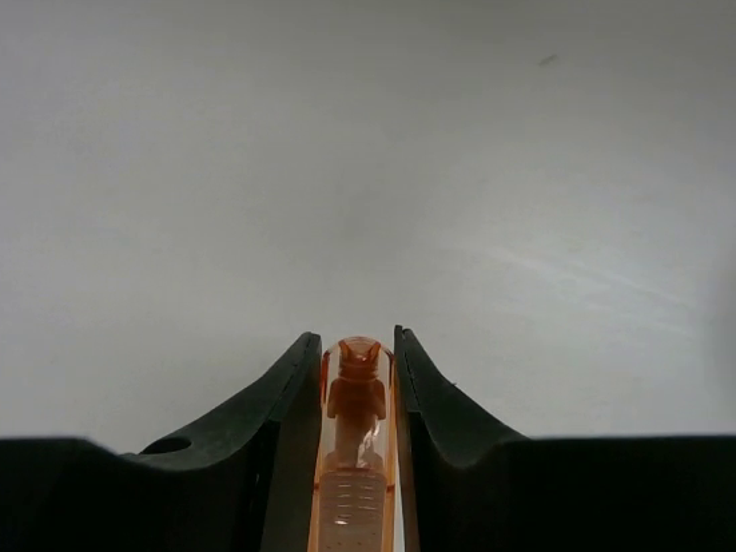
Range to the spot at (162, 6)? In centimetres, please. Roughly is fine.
It's about 32 centimetres away.
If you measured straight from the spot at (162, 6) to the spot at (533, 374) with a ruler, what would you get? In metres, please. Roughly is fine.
About 0.30 metres.
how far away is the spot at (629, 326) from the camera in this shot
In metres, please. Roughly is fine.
0.27 metres or so.
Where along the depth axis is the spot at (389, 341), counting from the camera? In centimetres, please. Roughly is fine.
It's 28 centimetres away.
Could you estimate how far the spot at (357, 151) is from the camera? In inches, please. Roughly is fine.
It's 12 inches away.
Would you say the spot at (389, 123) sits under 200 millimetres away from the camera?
No
